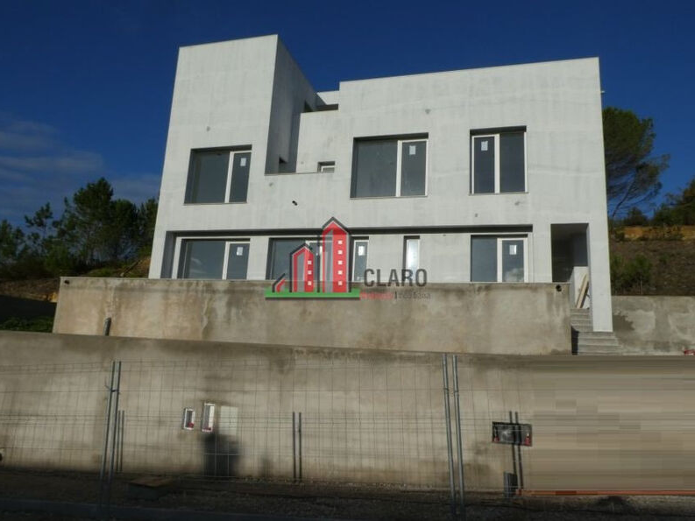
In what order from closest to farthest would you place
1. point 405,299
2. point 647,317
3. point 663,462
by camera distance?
point 663,462
point 405,299
point 647,317

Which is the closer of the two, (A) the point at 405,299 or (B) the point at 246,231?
(A) the point at 405,299

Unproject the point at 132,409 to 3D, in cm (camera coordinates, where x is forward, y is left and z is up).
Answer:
(824, 350, -243)

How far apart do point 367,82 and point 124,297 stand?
806cm

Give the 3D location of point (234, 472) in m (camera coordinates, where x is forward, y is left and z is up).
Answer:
(7.63, 1.71, -3.20)

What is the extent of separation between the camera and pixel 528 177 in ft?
38.9

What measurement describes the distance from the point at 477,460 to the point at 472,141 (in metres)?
8.14

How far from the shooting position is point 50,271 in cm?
3122

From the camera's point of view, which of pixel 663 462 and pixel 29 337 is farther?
pixel 29 337

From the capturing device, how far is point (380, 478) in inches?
283

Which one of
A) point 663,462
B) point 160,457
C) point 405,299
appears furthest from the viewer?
point 405,299

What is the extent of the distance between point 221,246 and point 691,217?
29.2m

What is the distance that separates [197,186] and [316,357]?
8471 mm

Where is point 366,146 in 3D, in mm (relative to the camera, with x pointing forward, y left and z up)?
(13390, -511, 3021)

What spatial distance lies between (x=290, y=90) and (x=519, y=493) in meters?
12.2

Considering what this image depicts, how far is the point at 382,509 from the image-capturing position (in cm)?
603

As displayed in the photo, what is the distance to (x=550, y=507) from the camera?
6.19 metres

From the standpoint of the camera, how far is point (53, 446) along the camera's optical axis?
27.7 ft

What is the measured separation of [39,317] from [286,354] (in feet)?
56.6

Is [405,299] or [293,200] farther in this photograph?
[293,200]

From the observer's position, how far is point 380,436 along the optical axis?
7304 mm

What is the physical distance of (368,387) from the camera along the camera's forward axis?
7.52 meters

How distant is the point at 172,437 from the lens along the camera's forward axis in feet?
26.1
